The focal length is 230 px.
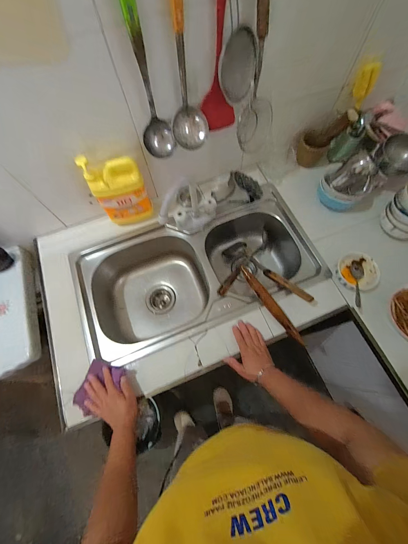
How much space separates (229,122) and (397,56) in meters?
0.712

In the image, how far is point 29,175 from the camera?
2.002 ft

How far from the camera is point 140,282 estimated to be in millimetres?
886

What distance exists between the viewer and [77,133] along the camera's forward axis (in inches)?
22.67

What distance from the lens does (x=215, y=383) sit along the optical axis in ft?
4.207

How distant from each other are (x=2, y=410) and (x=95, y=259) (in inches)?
46.27

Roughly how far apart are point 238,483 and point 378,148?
0.922 metres

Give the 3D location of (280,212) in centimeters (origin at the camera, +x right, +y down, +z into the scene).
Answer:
(25.7, -20.1, 77.9)

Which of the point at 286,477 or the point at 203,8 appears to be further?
the point at 203,8

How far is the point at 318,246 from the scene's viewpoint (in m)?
0.845

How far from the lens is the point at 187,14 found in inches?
17.54

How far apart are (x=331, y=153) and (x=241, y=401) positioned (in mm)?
1220

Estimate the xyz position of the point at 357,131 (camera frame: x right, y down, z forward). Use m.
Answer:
(0.508, -0.466, 0.765)

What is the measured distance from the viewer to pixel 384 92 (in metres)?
0.865

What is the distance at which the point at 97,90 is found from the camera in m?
0.510

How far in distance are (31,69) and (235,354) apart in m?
0.759

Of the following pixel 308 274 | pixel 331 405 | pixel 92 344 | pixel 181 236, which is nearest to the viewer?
pixel 331 405

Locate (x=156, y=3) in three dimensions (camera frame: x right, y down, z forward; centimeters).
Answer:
(-8.4, -47.7, 41.0)

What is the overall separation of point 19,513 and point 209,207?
170.1 cm

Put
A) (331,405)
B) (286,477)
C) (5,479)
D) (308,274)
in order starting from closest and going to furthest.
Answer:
(286,477), (331,405), (308,274), (5,479)

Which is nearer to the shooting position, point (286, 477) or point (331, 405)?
point (286, 477)

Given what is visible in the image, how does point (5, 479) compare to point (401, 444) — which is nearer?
point (401, 444)

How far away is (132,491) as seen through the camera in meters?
0.409
